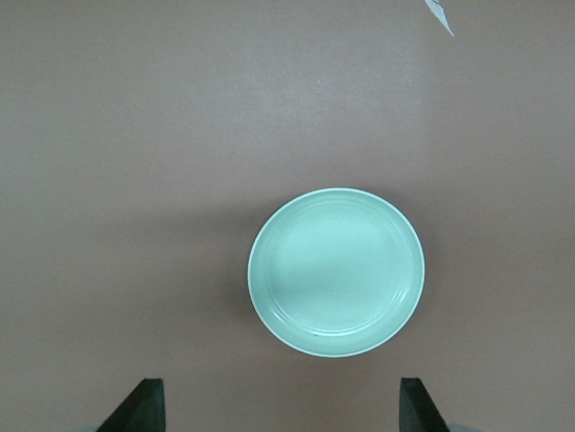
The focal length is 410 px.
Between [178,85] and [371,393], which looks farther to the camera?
[371,393]

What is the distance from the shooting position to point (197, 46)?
1.415 ft

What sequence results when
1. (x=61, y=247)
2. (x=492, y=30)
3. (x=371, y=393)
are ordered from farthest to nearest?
(x=371, y=393), (x=61, y=247), (x=492, y=30)

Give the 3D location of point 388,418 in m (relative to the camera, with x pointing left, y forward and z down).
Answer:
(-0.130, 0.504, 0.263)

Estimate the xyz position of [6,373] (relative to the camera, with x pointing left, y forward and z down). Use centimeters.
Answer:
(33.7, 49.3, 19.0)

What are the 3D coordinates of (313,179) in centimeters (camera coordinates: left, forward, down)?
(-2.9, 45.4, -4.0)

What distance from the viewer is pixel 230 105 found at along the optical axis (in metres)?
0.44

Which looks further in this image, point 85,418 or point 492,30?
point 85,418

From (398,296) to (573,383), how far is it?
0.28 meters

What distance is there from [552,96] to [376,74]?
199 millimetres

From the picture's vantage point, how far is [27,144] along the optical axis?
44.8 cm

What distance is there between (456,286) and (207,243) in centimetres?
29.9

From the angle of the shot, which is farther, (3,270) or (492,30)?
(3,270)

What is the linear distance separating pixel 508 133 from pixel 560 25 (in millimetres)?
121

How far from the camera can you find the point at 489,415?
1.654ft

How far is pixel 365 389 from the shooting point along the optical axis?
49.7 cm

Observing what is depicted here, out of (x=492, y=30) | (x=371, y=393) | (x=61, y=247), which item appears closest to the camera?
(x=492, y=30)

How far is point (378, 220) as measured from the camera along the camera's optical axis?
452 mm

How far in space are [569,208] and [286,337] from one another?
0.36 metres

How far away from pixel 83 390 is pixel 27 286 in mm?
143

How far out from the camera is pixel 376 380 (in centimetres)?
49.5

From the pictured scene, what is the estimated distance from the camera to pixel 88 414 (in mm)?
502

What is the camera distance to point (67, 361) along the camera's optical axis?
49.0cm
